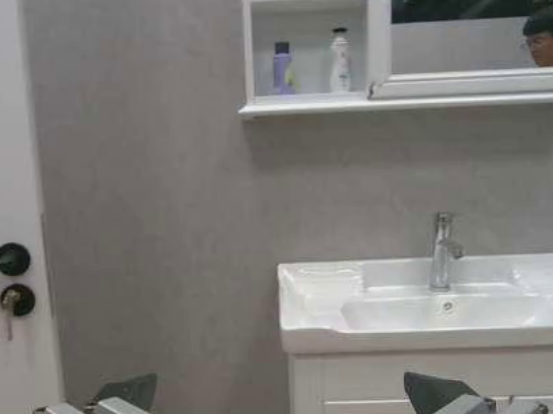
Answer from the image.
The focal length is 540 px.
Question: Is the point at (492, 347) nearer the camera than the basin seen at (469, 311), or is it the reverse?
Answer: point at (492, 347)

